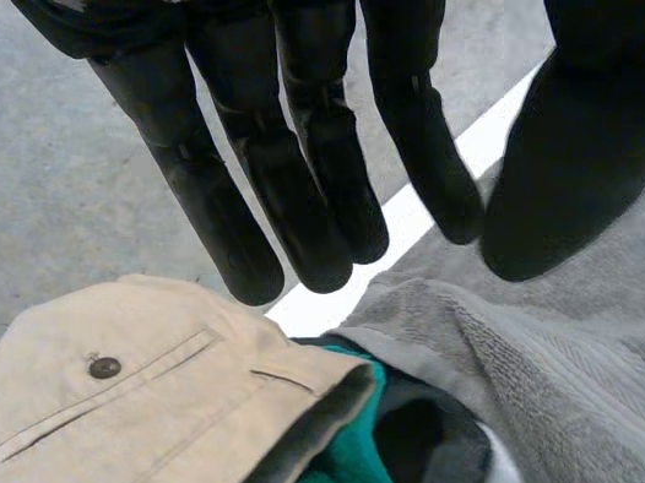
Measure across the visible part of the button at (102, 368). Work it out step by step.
Real size ~ 1.7 cm
Edges: (88, 368), (120, 368)
Size in the image = 120 - 88 = 32 px
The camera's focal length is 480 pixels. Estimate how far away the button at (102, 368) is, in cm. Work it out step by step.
Depth = focal length * real size / size in the image = 480 * 1.7 / 32 = 25.5 cm
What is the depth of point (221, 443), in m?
0.227
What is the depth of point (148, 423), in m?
0.242
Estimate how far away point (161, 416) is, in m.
0.246
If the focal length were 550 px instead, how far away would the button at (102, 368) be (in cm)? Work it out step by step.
Depth = focal length * real size / size in the image = 550 * 1.7 / 32 = 29.2 cm
